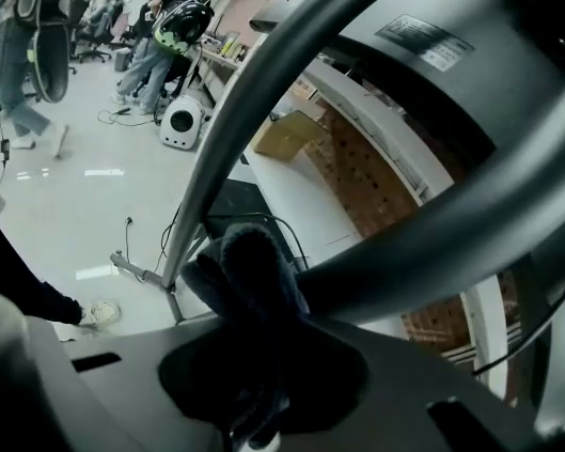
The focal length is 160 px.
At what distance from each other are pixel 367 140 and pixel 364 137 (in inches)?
1.20

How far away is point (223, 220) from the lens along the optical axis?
1.164ft

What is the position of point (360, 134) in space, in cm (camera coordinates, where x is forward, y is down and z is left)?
(94.9, -60.3, -51.9)

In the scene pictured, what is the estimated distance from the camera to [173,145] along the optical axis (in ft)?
3.829

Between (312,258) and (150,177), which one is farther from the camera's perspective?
(150,177)

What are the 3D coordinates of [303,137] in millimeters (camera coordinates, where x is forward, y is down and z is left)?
(671, -392, -99)

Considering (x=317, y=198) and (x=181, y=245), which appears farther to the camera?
(x=317, y=198)

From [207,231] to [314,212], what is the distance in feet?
1.708

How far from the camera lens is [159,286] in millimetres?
579

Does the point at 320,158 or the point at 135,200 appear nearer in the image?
the point at 135,200

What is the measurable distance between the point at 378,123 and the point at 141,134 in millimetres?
1808

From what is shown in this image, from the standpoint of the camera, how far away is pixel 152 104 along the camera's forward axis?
3.820 ft

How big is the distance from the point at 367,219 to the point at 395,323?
2.122 ft

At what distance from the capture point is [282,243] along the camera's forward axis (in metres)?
0.476

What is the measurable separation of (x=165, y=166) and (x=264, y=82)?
4.429 ft

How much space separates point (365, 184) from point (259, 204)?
0.807 m

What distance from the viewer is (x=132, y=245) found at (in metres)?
0.648

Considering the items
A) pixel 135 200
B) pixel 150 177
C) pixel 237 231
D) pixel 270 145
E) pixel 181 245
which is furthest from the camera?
pixel 150 177

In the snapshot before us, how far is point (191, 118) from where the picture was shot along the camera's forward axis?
1059 millimetres

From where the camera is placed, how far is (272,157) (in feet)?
2.418

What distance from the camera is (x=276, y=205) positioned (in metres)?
0.574

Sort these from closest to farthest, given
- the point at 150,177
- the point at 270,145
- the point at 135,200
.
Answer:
the point at 270,145 → the point at 135,200 → the point at 150,177

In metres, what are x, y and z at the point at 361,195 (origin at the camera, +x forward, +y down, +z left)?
(1.007, -0.203, -0.516)
